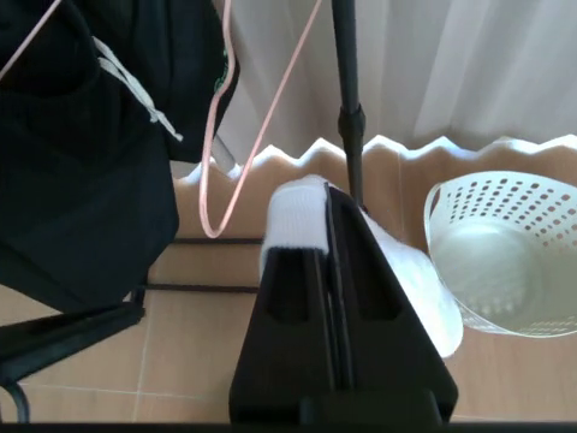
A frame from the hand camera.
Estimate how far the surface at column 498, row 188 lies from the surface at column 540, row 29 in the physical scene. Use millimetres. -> It comes to 378 mm.
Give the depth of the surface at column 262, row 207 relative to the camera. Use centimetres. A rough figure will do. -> Estimated at 140 cm.
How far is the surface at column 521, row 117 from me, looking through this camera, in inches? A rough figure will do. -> The camera is 45 in from the surface at column 521, row 117.
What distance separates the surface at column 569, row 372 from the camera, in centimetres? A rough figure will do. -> The surface at column 569, row 372 sits about 106 cm away.
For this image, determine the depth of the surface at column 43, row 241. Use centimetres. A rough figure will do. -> 52 cm.
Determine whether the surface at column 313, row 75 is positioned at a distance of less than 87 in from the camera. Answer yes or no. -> yes
